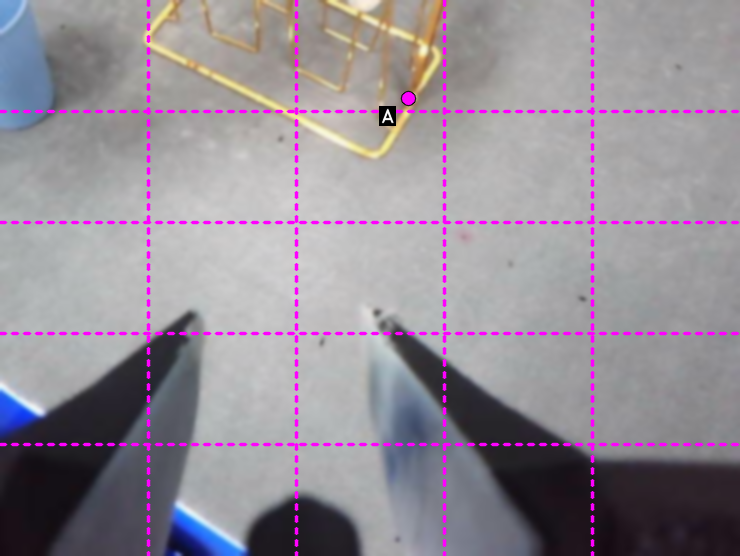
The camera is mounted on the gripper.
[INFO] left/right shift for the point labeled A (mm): right: 93
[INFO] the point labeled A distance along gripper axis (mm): 411
